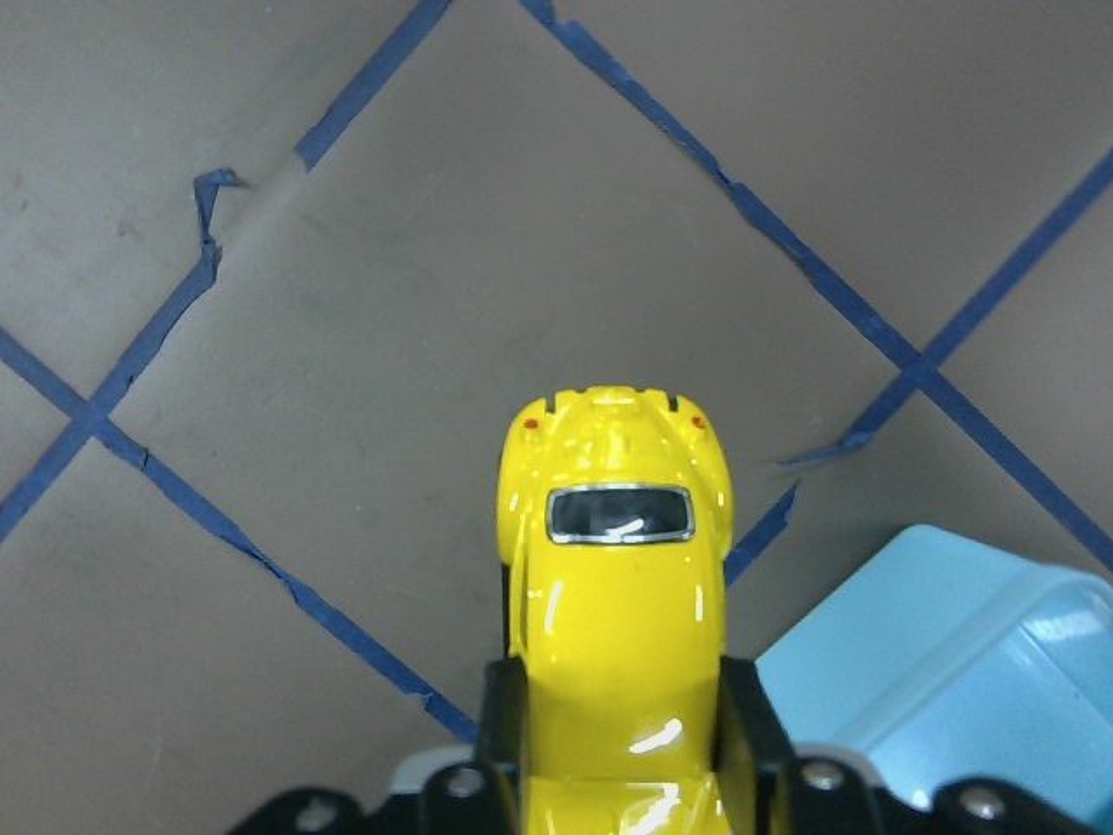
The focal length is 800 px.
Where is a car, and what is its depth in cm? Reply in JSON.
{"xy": [616, 496], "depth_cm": 15.0}
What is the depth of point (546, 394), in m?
0.326
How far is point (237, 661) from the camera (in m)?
0.341
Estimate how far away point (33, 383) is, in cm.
32.6
